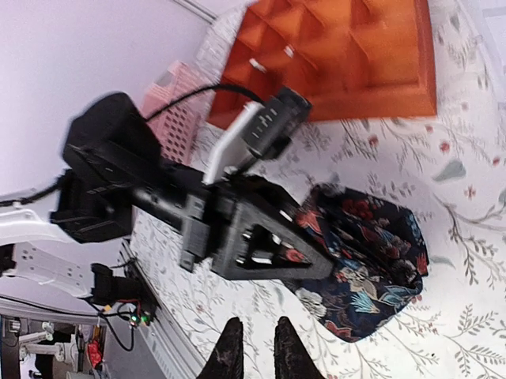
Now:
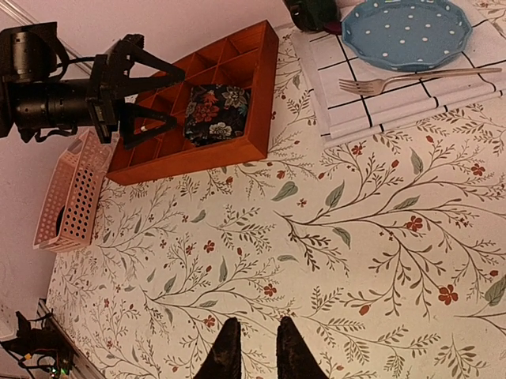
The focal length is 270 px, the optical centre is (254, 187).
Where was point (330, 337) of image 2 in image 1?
[467, 365]
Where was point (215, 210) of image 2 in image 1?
[353, 177]
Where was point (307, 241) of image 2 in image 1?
[470, 244]
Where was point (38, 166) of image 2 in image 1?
hidden
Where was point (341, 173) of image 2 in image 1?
out of view
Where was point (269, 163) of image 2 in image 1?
[428, 127]
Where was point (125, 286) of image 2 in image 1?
hidden
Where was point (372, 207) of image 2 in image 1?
out of view
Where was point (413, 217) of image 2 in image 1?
out of view
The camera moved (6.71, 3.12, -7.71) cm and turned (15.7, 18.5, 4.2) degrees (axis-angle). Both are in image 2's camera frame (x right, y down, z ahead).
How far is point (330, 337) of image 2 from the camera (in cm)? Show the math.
In image 1: (467, 365)
Lens distortion: too large to triangulate
Estimated depth ≈ 22.2 cm
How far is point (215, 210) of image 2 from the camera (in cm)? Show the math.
In image 1: (353, 177)
Lens distortion: too large to triangulate
Estimated depth ≈ 36.1 cm
